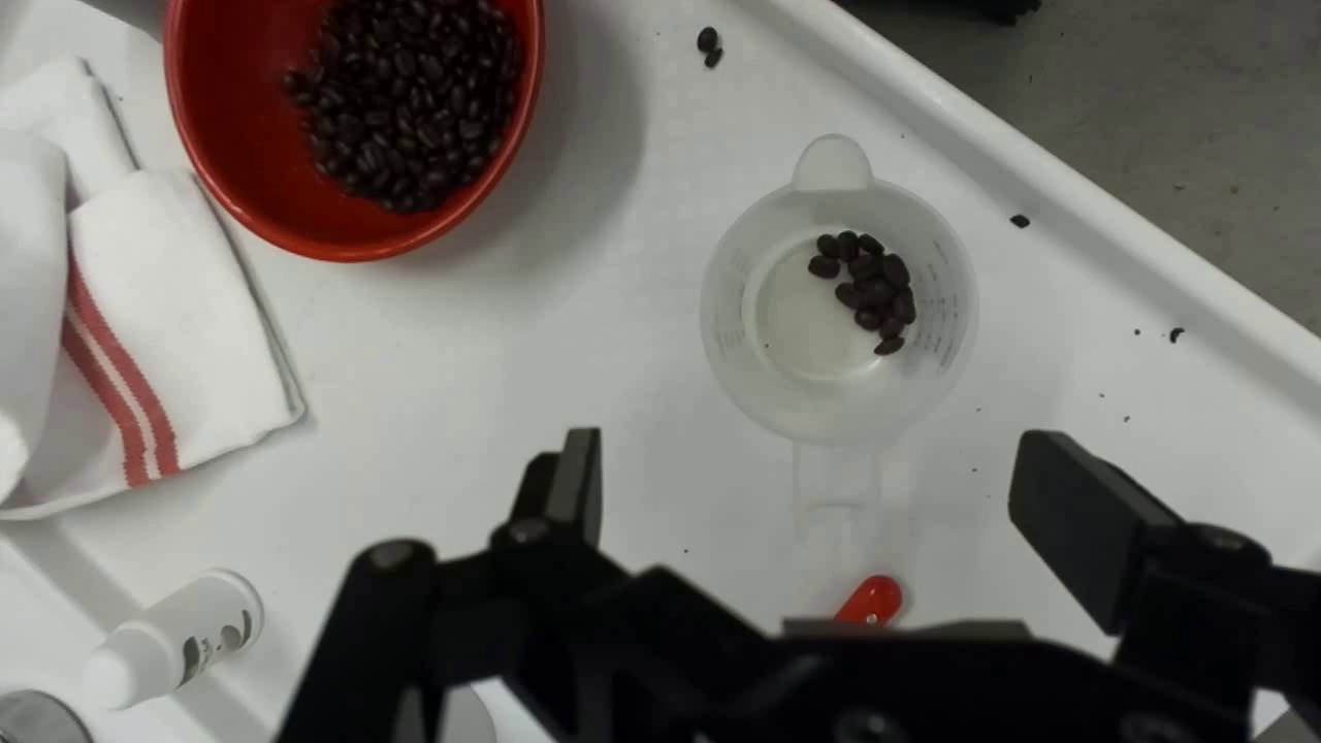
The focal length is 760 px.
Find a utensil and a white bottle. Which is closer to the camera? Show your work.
Utensil: at (876, 595), depth ≈ 31.1 cm
White bottle: at (192, 630), depth ≈ 34.8 cm
Comparison: 31.1 < 34.8
Closer: utensil
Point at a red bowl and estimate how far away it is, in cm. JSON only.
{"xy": [236, 133], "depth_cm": 32.8}
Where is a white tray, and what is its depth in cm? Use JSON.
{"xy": [494, 351], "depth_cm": 34.6}
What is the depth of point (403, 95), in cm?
32.9
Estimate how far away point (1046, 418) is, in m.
0.30
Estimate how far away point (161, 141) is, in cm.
37.8
